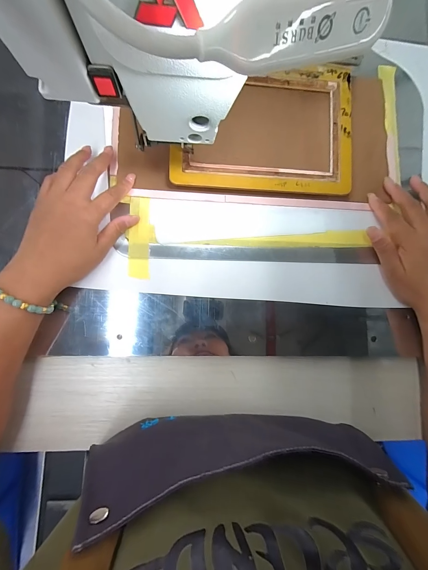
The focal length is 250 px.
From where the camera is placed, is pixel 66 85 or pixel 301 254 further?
pixel 301 254

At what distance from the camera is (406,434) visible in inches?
13.34

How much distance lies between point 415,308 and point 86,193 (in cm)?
41.2

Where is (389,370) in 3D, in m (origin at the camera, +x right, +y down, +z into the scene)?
(0.237, 0.115, 0.342)

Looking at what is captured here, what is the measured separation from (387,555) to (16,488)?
2.088 feet

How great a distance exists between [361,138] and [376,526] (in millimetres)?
427

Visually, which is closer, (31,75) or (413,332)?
(31,75)

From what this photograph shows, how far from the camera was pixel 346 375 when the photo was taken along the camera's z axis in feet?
1.111

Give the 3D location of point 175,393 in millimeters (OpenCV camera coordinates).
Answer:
(-48, 133, 313)

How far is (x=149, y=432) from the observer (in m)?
0.239

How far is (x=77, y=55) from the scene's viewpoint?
0.540 ft

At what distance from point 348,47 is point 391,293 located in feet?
0.945

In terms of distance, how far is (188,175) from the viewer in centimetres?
30.9

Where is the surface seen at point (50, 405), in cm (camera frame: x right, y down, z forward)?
(-19.2, 14.2, 29.9)

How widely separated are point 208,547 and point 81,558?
0.255 ft

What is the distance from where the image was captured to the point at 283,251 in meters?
0.329

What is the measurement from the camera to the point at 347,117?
330 millimetres

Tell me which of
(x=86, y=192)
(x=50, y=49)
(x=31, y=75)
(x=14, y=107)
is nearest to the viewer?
(x=50, y=49)

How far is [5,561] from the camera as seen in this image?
200 mm

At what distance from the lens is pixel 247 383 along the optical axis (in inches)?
12.77

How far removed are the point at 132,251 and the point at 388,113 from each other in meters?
0.404

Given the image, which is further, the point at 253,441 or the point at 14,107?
the point at 14,107

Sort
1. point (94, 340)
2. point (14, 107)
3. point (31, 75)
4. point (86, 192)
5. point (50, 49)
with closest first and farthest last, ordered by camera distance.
point (50, 49)
point (31, 75)
point (86, 192)
point (94, 340)
point (14, 107)
